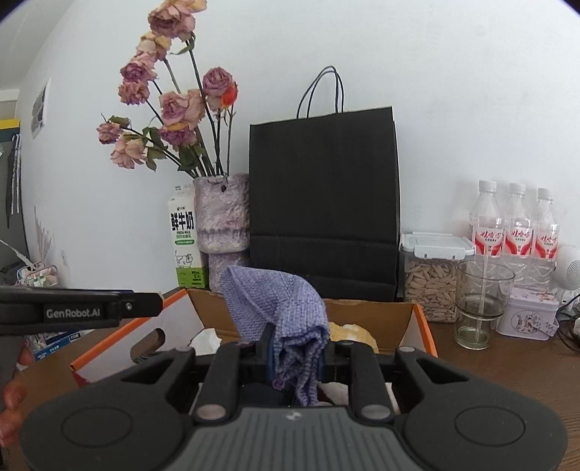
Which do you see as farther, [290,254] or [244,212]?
[244,212]

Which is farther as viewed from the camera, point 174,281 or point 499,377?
point 174,281

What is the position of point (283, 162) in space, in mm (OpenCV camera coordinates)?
(-12, -121, 456)

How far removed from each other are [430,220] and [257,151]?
13.13 inches

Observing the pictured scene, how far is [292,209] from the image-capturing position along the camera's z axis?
45.8cm

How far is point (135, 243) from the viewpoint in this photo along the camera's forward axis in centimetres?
84.1

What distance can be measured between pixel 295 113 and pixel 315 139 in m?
0.15

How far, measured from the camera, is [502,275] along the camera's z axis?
320mm

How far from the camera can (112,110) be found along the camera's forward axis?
0.80m

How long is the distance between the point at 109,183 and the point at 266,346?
102.3 centimetres

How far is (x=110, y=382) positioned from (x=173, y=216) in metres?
0.58

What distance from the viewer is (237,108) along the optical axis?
582mm

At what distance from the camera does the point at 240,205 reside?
0.52 meters

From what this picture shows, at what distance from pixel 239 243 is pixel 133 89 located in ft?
1.30

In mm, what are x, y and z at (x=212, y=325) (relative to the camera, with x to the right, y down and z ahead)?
(-119, 136, 401)

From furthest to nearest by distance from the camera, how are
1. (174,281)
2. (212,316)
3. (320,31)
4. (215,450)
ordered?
1. (174,281)
2. (320,31)
3. (212,316)
4. (215,450)

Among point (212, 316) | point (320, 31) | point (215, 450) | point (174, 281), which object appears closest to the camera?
point (215, 450)

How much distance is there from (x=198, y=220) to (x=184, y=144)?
154 mm

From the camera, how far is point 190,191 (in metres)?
0.58

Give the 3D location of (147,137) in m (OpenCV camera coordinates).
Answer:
(-0.296, -0.211, 0.507)

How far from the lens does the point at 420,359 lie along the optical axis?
0.08 m

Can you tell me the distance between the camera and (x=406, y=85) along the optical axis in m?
0.43
